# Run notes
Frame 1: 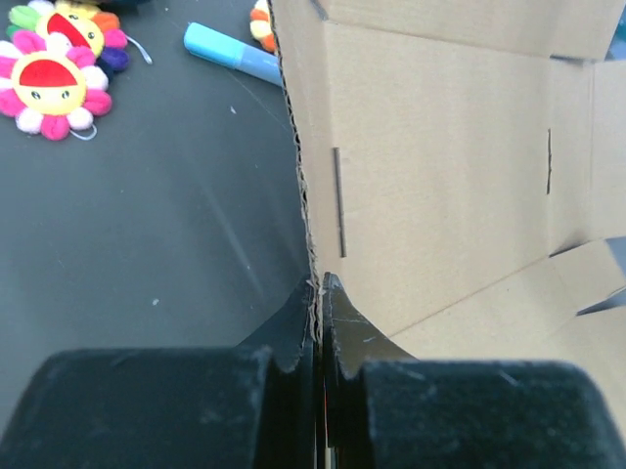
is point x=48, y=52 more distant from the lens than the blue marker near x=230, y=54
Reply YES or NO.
NO

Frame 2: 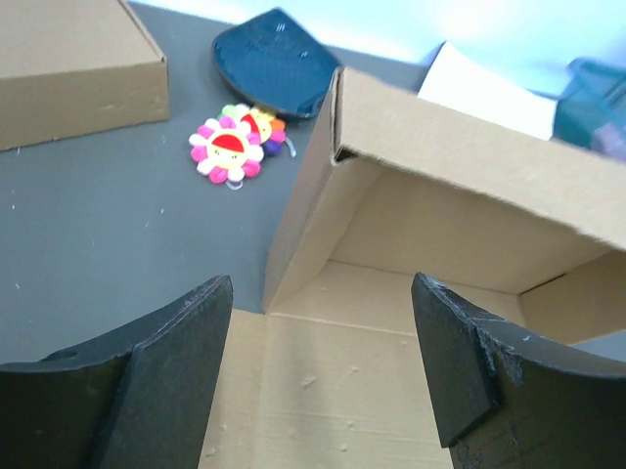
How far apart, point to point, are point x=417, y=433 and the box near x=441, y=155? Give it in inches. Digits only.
8.3

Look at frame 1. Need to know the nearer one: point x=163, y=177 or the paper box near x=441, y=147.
paper box near x=441, y=147

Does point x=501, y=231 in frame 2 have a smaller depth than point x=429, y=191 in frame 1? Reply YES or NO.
NO

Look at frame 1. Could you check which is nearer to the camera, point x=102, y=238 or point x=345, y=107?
point x=345, y=107

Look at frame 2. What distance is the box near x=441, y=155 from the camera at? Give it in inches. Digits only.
6.9

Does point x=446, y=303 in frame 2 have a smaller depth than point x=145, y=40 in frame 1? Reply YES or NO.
YES

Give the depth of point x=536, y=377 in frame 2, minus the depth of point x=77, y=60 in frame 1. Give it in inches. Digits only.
-7.3

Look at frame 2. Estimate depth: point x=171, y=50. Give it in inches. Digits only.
17.5

